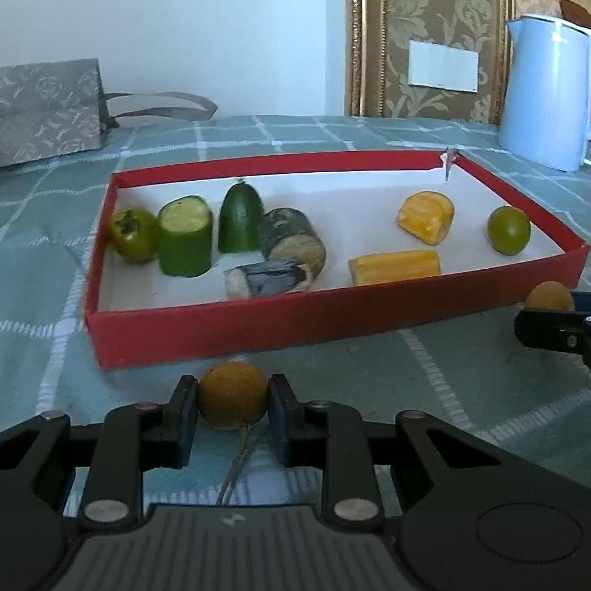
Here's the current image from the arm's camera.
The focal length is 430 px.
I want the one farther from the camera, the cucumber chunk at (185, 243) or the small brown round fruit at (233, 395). the cucumber chunk
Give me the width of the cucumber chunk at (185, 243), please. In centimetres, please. 3.1 centimetres
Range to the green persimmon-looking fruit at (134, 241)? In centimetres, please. 24.9 centimetres
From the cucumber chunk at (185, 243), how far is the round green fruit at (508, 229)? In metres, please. 0.224 metres
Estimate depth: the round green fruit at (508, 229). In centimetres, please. 25.6 centimetres
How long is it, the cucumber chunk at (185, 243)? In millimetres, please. 48 millimetres
